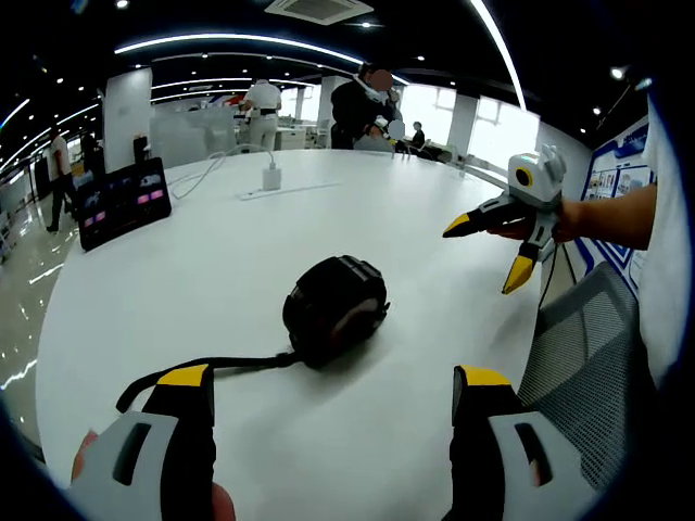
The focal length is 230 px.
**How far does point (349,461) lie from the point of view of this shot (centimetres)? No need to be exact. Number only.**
12

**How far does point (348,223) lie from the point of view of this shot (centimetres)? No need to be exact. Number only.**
43

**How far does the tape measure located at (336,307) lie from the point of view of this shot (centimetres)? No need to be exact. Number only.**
15

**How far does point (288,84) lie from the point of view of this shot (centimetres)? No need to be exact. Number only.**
522

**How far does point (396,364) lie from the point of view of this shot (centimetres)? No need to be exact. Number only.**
20

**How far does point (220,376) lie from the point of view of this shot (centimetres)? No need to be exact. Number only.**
16

